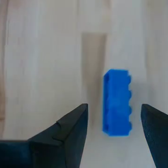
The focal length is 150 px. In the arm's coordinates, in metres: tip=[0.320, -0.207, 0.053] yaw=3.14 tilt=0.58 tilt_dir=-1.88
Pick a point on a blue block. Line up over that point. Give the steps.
Blue block: at (116, 102)
Going straight down, the gripper lands at: (105, 112)
Gap right in the picture ≈ 0.010 m
Gap up in the picture ≈ 0.010 m
Picture right, in the arm's axes = (cos(yaw), sin(yaw)) = (cos(3.14), sin(3.14)) = (-1.000, 0.002)
Picture up, in the arm's axes = (-sin(yaw), cos(yaw)) = (-0.002, -1.000)
Move = gap right × picture right + gap up × picture up = 0.010 × (-1.000, 0.002) + 0.010 × (-0.002, -1.000) = (-0.010, -0.010) m
New position = tip + move = (0.320, -0.207) + (-0.010, -0.010) = (0.310, -0.217) m
Length of the move = √((-0.010)² + (-0.010)²) = 0.014 m
Lined up before moving (within 0.02 m)? 0.014 < 0.02, so yes
